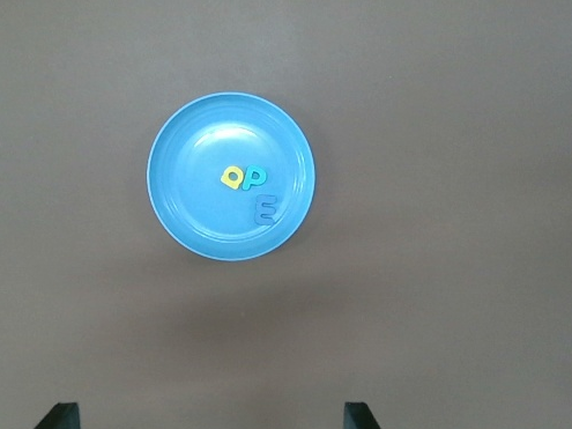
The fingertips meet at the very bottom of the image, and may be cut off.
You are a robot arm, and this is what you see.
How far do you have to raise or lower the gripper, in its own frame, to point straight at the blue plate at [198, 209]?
Up by 6.9 cm
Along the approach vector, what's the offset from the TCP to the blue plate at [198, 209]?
~39.5 cm
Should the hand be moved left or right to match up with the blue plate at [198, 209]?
Left
